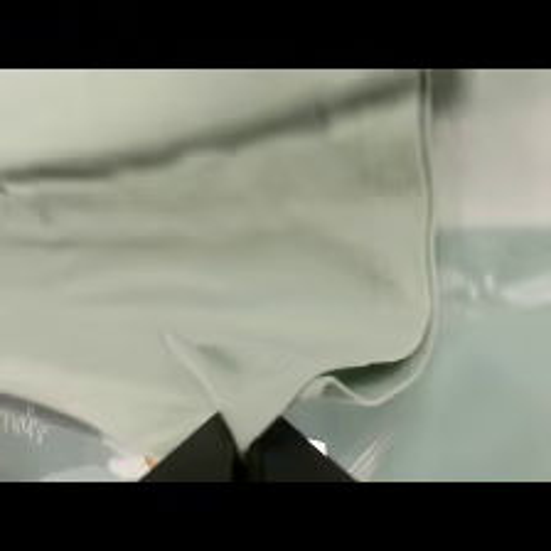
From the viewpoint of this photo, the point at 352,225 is 24.1cm away.
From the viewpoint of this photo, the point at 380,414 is 25.5cm away.
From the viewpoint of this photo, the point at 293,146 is 24.1cm away.
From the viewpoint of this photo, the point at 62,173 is 31.2cm away.
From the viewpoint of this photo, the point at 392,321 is 24.1cm away.
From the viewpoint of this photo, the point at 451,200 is 20.7cm away.
